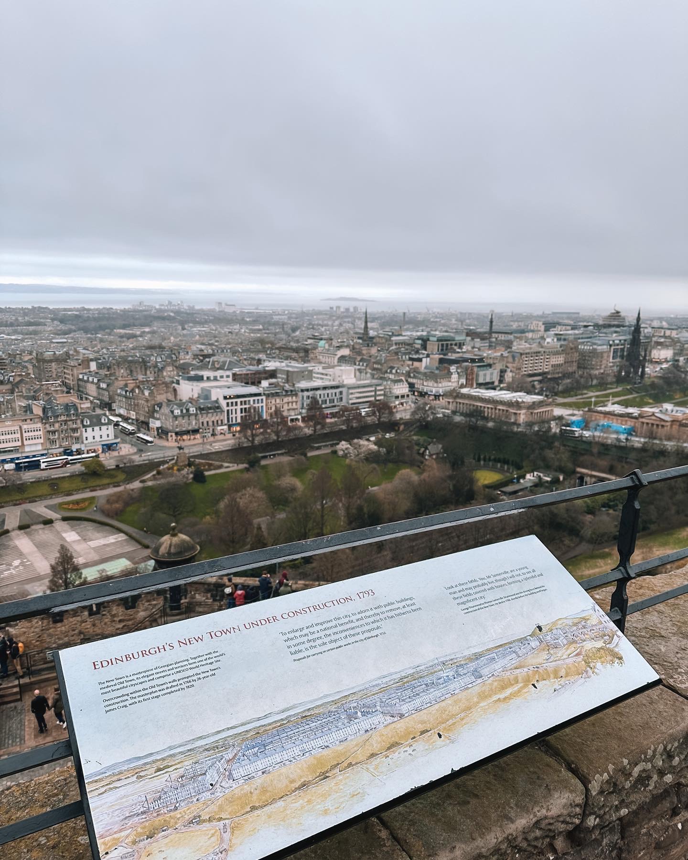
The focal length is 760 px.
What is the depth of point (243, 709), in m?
1.287
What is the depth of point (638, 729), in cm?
162.0
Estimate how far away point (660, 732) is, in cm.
161.8
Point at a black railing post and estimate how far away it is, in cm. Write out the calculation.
Pixel: (627, 548)
Opposite edges: (622, 632), (637, 468)
Size in pixels = sqrt((637 - 622)^2 + (632 - 468)^2) = 165 px
Real size ≈ 38.0 cm
Distance from the camera = focal length * real size / size in pixels = 760 * 38.0 / 165 = 175.0 cm
